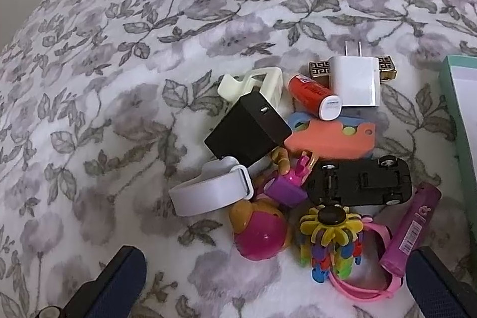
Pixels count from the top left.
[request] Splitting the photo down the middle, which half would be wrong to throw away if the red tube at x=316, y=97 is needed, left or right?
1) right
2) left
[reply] 1
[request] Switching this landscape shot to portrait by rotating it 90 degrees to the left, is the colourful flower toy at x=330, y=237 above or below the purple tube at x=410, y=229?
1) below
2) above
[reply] 1
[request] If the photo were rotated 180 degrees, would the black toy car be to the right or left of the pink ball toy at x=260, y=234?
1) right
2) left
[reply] 2
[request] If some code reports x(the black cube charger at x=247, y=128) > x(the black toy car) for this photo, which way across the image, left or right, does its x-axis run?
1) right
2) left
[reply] 2
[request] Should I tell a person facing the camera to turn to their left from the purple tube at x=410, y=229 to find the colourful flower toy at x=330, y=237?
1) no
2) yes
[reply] 1
